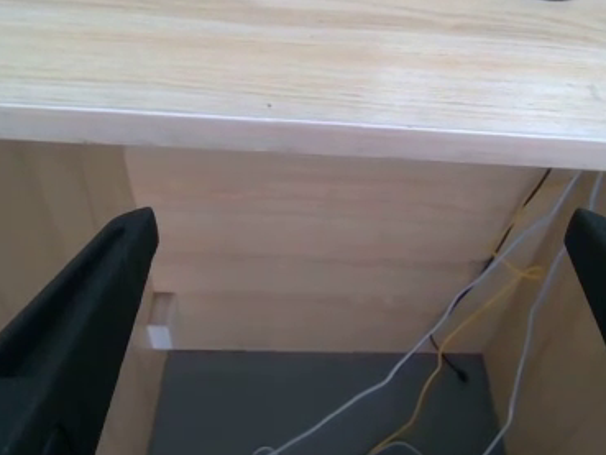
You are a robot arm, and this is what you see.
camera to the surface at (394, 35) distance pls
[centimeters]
32.1
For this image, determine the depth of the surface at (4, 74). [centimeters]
27.3
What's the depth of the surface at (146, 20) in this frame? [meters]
0.318
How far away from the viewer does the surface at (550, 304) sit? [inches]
36.9
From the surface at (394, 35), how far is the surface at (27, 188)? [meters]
0.374
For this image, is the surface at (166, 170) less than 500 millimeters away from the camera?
no
